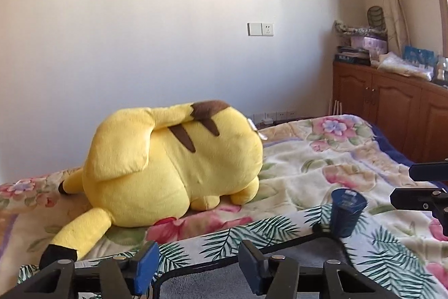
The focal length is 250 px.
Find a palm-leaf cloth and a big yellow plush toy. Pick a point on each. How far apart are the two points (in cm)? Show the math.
Palm-leaf cloth: at (266, 231), depth: about 43.3 cm
Big yellow plush toy: at (171, 163), depth: about 48.7 cm
Difference in the image plane: about 21.3 cm
Depth difference = 48.7 - 43.3 = 5.4 cm
Total distance = sqrt(difference in the image plane^2 + depth difference^2) = sqrt(21.3^2 + 5.4^2) = 22.0 cm
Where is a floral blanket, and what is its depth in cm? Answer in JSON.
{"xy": [316, 163], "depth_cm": 66.6}
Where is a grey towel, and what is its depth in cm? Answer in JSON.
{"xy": [218, 292], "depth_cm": 32.5}
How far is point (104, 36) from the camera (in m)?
1.155
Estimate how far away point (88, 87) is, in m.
1.281
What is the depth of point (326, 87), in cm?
156.8
